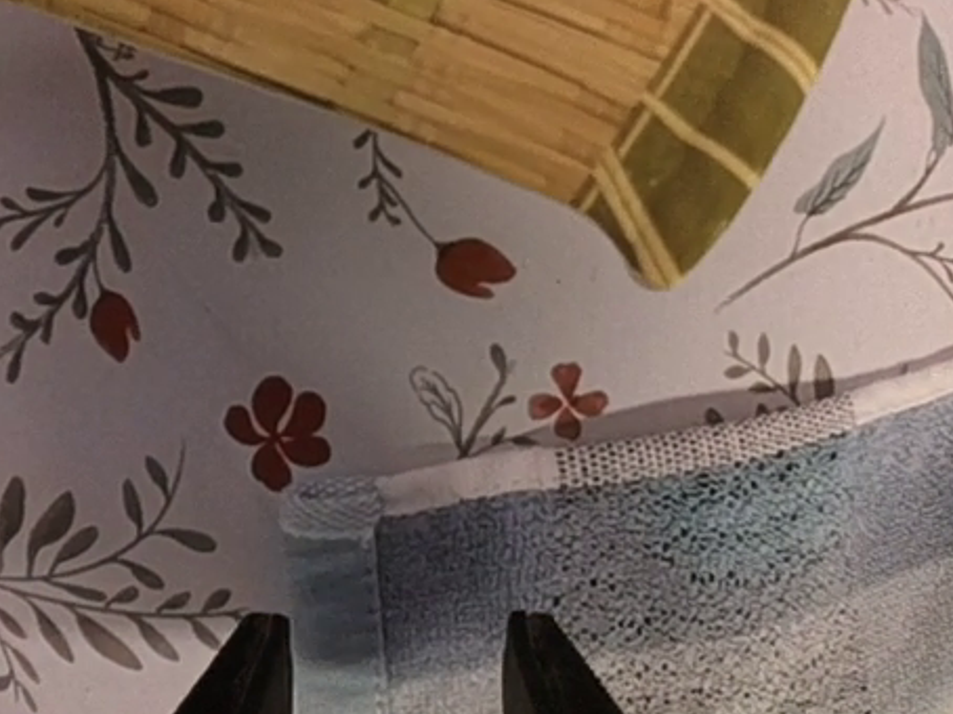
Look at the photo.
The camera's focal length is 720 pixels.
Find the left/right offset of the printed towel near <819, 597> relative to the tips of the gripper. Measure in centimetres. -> Close to 8 centimetres right.
